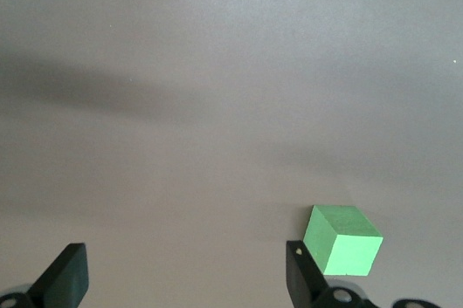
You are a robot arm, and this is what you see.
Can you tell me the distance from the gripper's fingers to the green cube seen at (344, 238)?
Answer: 11.0in
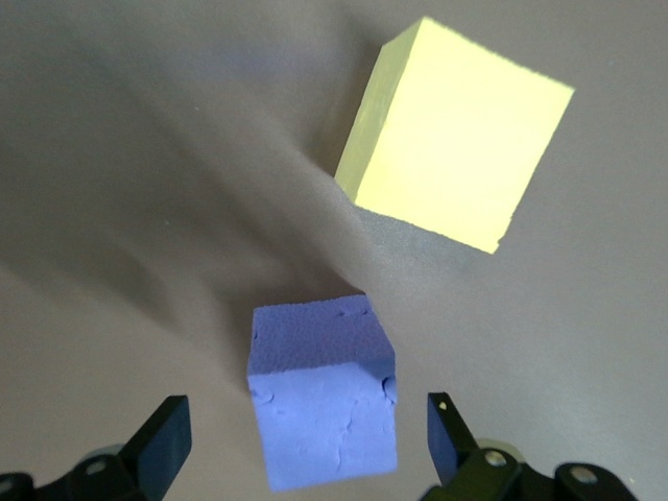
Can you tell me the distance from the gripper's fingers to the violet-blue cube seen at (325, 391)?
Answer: 0.3in
